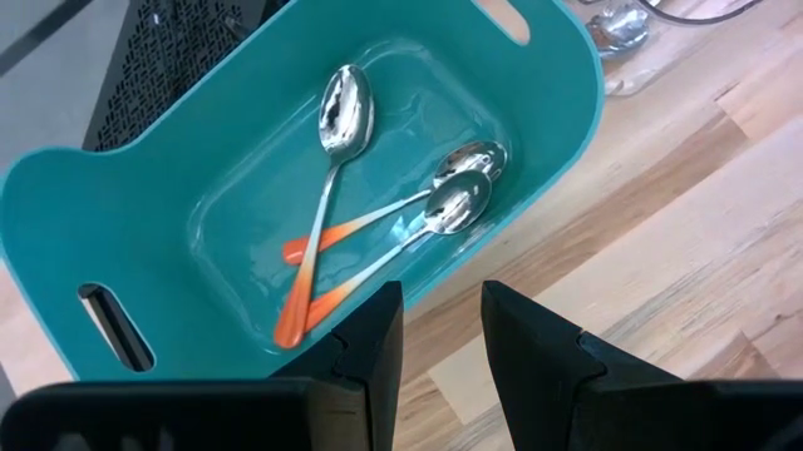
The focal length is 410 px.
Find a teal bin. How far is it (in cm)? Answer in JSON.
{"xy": [159, 218], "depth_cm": 28.4}
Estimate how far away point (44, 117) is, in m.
1.34
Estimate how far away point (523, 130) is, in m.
0.26
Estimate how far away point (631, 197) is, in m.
0.27
